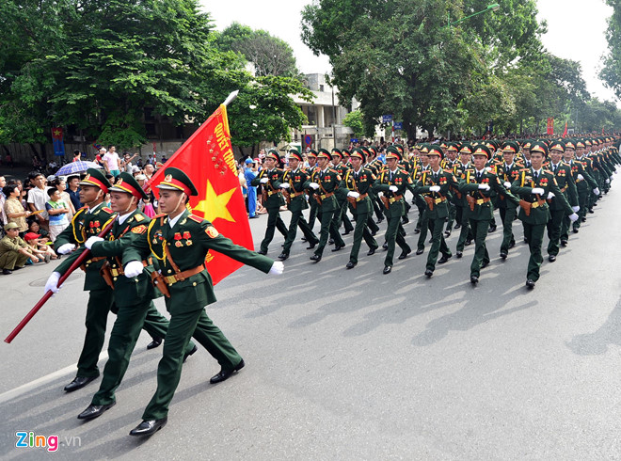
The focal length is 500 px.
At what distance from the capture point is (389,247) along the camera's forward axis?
26.5 ft

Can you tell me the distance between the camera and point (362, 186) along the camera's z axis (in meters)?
8.74

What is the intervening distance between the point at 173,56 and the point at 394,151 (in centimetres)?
2186

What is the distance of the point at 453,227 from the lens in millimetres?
11422

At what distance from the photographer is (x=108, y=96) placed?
82.7 feet

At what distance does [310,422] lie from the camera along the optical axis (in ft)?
12.4

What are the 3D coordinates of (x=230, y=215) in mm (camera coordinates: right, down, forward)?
(-859, -156, 5297)

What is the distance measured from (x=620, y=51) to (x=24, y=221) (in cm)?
5254

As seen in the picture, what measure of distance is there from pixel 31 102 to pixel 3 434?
23452 millimetres

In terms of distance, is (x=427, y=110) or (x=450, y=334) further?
(x=427, y=110)

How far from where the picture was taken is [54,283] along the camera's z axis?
4.06 m

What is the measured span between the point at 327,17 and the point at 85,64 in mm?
13977

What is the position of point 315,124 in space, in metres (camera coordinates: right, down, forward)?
(0.62, -12.66, 59.28)

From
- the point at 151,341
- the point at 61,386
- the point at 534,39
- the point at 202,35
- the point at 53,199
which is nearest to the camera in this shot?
the point at 61,386

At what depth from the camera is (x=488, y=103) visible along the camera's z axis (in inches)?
1040

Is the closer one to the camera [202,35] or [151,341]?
[151,341]

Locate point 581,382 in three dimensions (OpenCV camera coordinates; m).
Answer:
(2.31, 1.30, 4.23)

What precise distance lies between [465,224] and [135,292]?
20.7ft

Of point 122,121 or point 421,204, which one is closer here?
point 421,204

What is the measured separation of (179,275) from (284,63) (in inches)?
1992

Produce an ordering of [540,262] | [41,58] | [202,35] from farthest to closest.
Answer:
[202,35] > [41,58] > [540,262]

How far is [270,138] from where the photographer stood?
29.6 metres

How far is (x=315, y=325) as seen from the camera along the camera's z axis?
227 inches
